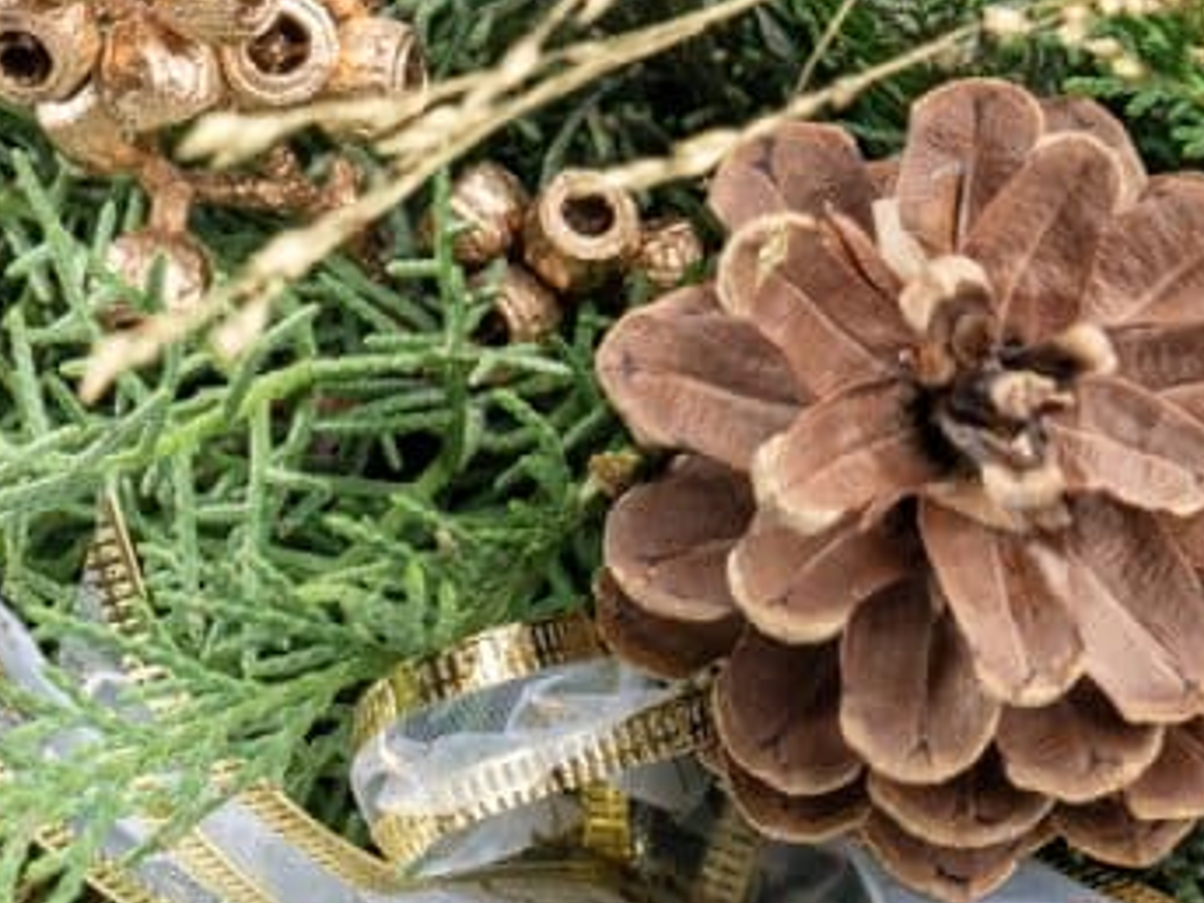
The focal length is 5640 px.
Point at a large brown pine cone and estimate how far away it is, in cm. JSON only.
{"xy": [981, 491], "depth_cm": 47.0}
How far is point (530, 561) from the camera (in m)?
0.514
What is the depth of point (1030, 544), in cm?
47.3
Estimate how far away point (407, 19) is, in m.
0.547
